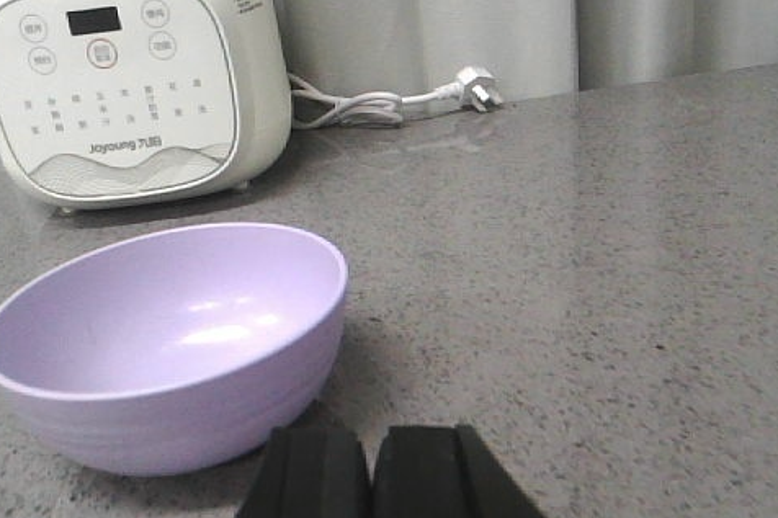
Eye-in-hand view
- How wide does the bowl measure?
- ~111 millimeters
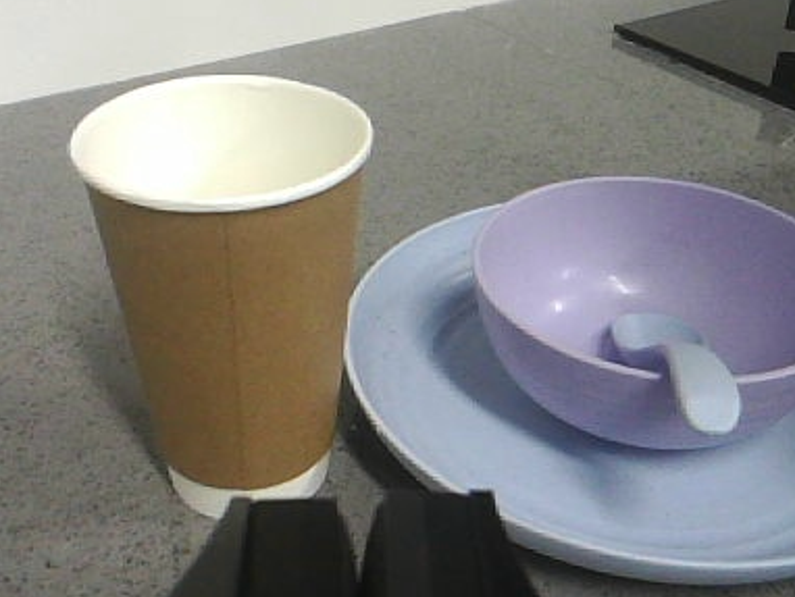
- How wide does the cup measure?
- ~73 millimeters
